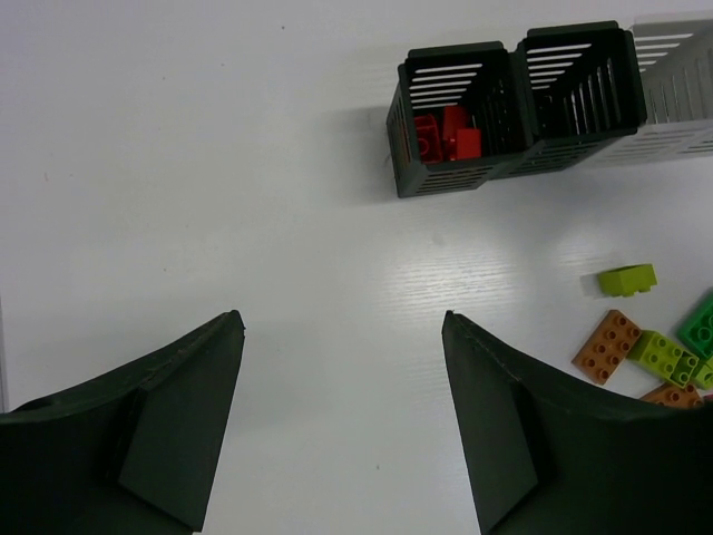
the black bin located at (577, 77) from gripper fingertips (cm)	34
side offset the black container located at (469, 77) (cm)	right 9
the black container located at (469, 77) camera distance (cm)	34
